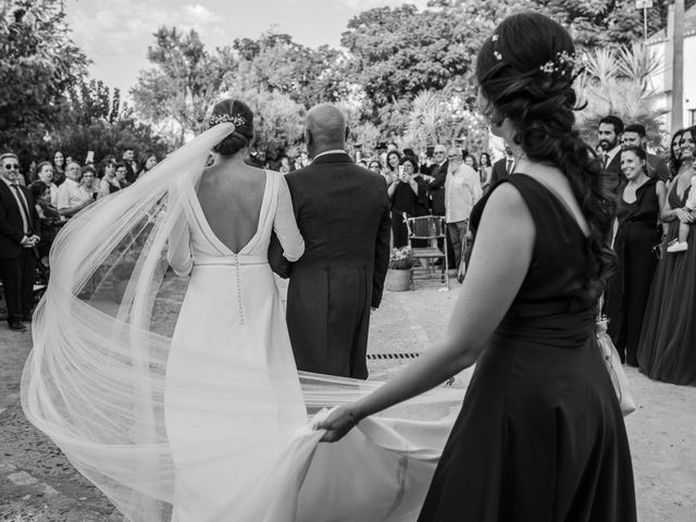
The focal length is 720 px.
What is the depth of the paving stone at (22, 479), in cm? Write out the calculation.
Endpoints: (7, 478), (36, 478)
Physical size ≈ 17.8 cm
Size in pixels = 36 - 7 = 29 px
Depth = focal length · physical size / size in pixels = 720 · 17.8 / 29 = 441.9 cm
